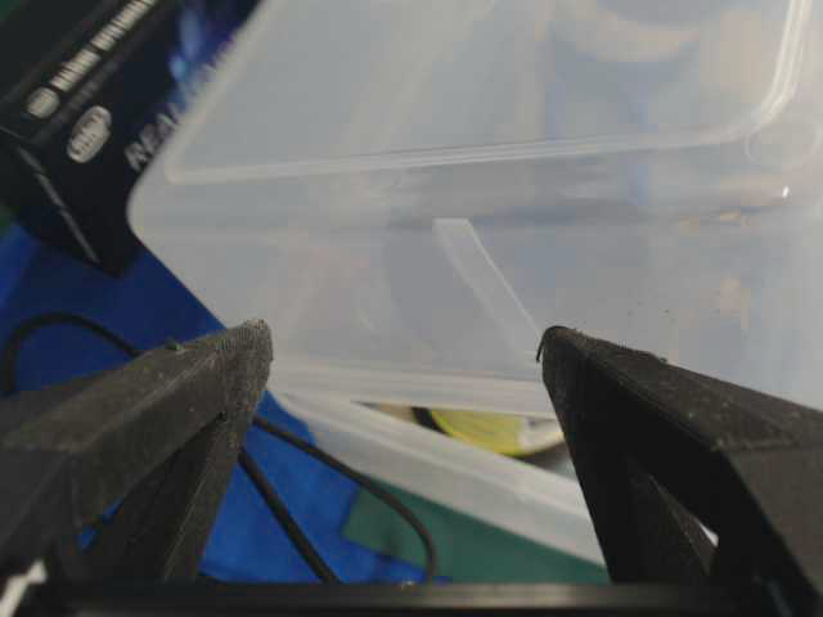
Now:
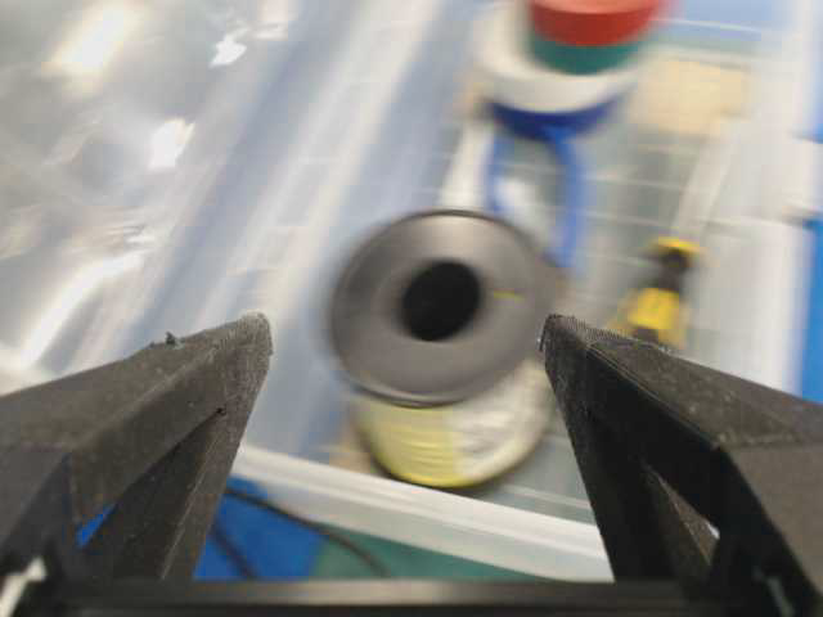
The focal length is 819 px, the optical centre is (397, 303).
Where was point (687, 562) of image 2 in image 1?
on the gripper
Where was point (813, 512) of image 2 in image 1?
on the gripper
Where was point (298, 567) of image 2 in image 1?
[334, 516]
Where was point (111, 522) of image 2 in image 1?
on the gripper
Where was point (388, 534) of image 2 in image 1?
[431, 493]
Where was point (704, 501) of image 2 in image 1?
on the gripper
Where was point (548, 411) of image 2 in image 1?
hidden
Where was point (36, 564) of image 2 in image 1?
on the gripper
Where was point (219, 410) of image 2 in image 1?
on the gripper
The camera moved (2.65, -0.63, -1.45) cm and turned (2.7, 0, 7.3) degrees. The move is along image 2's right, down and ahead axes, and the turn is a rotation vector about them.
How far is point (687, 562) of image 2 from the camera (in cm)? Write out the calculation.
Same point in image 1: it moves with the camera, so can't triangulate
Depth ~ 12.2 cm
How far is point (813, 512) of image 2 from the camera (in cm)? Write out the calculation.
Same point in image 1: it moves with the camera, so can't triangulate
Depth ~ 8.7 cm
